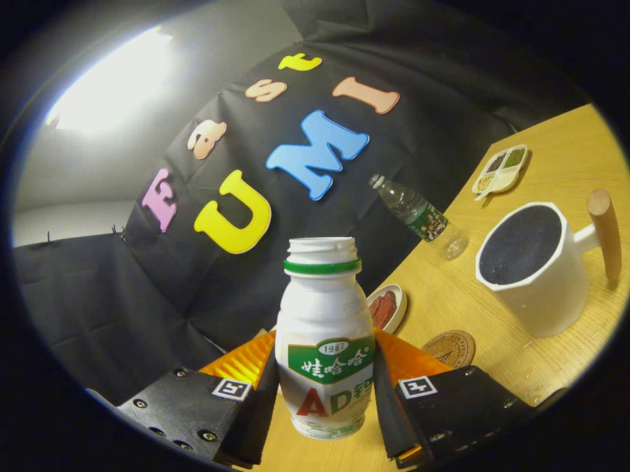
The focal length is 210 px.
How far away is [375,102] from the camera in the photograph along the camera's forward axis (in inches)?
29.71

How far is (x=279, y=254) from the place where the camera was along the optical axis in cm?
78.7

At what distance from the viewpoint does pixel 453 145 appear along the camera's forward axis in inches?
27.39

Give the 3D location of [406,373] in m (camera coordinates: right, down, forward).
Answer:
(0.041, 0.072, 0.073)

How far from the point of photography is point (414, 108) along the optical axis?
72.1 cm

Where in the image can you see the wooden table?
(559, 164)

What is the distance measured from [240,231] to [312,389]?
79.6 cm

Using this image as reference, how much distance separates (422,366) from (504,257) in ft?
0.345

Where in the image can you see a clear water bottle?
[420,216]

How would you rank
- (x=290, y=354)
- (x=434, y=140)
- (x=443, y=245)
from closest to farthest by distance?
(x=290, y=354)
(x=443, y=245)
(x=434, y=140)

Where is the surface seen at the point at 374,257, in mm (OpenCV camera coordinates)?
(207, 87, 728)

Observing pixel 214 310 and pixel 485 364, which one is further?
pixel 214 310

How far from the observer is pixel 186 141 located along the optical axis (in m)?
0.915

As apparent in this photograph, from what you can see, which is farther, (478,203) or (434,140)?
(434,140)

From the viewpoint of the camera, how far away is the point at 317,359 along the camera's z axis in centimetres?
8.6

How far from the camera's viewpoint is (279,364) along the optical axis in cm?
9.6

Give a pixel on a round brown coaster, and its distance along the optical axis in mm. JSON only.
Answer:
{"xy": [449, 347], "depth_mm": 162}

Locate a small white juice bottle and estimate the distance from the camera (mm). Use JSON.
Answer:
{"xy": [325, 328], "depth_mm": 91}

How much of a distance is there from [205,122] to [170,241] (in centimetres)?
74.4

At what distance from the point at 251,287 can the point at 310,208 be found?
41.5 centimetres

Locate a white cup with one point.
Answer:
(536,269)

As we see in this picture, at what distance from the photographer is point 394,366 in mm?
81
